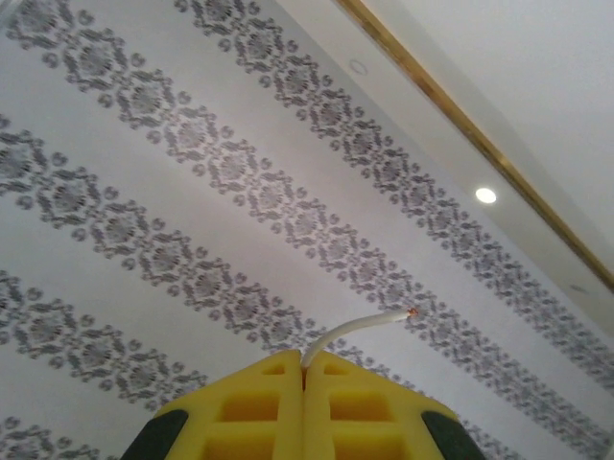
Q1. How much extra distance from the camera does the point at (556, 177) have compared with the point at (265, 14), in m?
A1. 1.73

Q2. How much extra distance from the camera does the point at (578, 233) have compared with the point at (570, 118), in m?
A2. 0.81

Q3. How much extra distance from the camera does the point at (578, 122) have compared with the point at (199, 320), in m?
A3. 1.25

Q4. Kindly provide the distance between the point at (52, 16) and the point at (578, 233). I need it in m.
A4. 3.06

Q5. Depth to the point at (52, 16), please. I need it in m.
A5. 0.37

